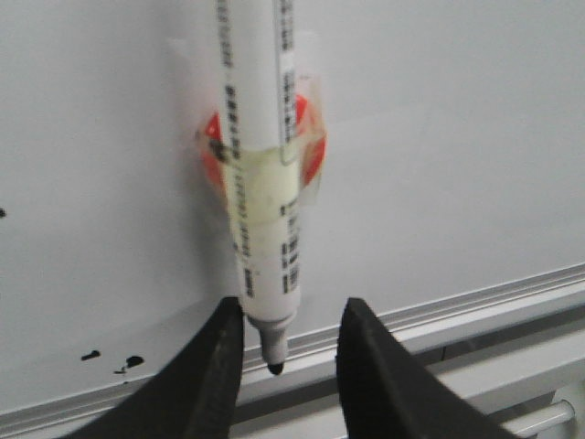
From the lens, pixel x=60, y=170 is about 10.1cm away.
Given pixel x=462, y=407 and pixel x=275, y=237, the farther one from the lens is pixel x=275, y=237.
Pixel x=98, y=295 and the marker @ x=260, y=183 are 6.0cm apart.
